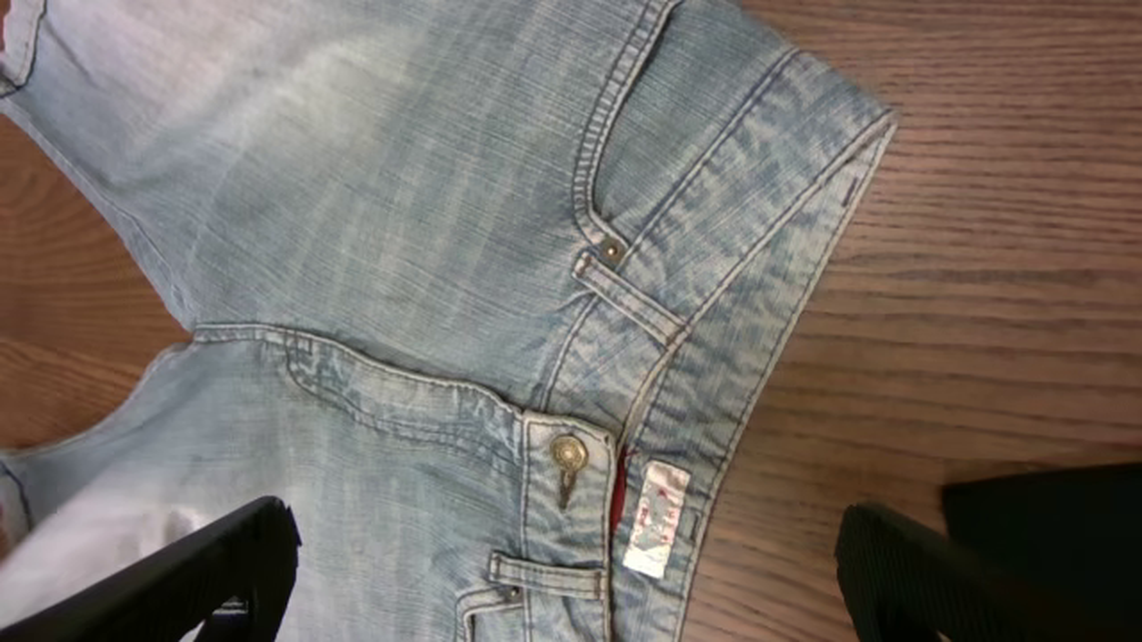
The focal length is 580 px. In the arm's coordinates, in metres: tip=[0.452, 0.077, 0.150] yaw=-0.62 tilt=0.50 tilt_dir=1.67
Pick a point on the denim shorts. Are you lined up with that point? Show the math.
Denim shorts: pixel (477, 211)
Where the gripper would land: (696, 382)
Error right in the picture ≈ -0.104 m
Error up in the picture ≈ 0.075 m
Picture right, in the arm's axes = (cos(yaw), sin(yaw)) = (cos(-0.62), sin(-0.62)) = (0.814, -0.581)
Picture up, in the arm's axes = (-sin(yaw), cos(yaw)) = (0.581, 0.814)
Move = error right × picture right + error up × picture up = -0.104 × (0.814, -0.581) + 0.075 × (0.581, 0.814) = (-0.041, 0.121) m
Goal = tip + move = (0.452, 0.077) + (-0.041, 0.121) = (0.411, 0.198) m
Distance to move = √((-0.041)² + 0.121²) = 0.128 m
Lined up (within 0.02 m)? 0.128 ≥ 0.02, so no
